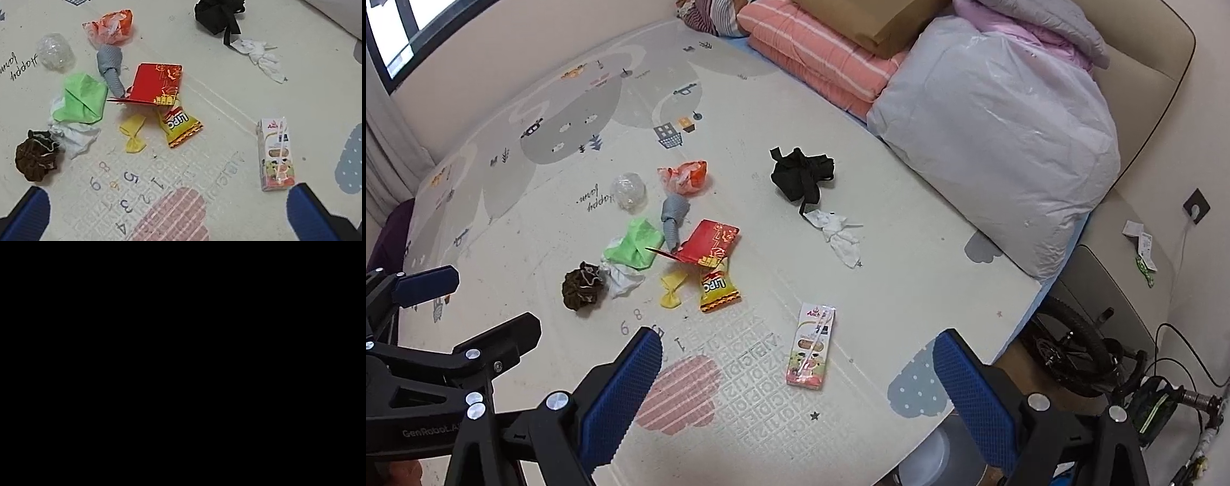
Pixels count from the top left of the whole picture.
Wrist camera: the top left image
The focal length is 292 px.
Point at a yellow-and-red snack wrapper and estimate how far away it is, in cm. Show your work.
Pixel: (179, 128)
Edge pixels: (174, 107), (187, 140)
Size in the image = sqrt((187 - 174)^2 + (140 - 107)^2) = 35 px
True size ≈ 6.1 cm
Distance from the camera = focal length * true size / size in the image = 292 * 6.1 / 35 = 50.9 cm
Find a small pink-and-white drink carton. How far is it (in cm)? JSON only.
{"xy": [276, 154], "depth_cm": 45.6}
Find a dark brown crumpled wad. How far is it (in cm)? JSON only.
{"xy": [36, 154], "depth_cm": 43.6}
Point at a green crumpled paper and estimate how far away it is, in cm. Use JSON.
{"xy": [82, 98], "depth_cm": 52.0}
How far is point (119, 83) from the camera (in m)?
0.547
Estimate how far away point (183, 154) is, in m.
0.499
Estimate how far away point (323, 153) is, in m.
0.489
